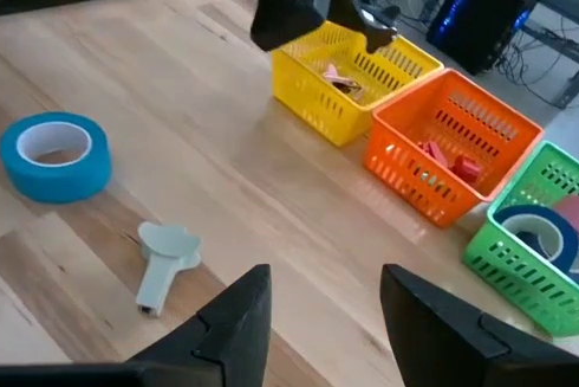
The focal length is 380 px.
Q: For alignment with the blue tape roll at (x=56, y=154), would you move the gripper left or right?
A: Relative to the gripper, the blue tape roll at (x=56, y=154) is on the left.
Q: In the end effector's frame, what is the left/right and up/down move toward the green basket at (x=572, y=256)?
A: To center the green basket at (x=572, y=256) on the tool axis, the gripper moves 18.6 cm to the right and 6.9 cm down.
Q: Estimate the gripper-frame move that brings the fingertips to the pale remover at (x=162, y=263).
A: In the end effector's own frame, reaching the pale remover at (x=162, y=263) takes a move of 8.6 cm to the left, 4.6 cm down and 9.4 cm forward.
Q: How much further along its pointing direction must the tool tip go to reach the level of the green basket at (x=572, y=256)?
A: Along where the gripper points, the separation between its tips and the green basket at (x=572, y=256) is 14.7 cm.
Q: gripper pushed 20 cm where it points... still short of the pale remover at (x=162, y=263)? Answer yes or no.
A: no
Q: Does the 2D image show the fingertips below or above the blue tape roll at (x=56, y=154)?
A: The fingertips appear below the blue tape roll at (x=56, y=154) in the 2D image.
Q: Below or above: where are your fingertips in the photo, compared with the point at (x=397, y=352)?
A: The fingertips appear above the point at (x=397, y=352) in the photo.
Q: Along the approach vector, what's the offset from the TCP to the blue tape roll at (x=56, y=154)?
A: Projected onto the approach axis, the distance from the fingertips to the blue tape roll at (x=56, y=154) comes to 16.7 cm.
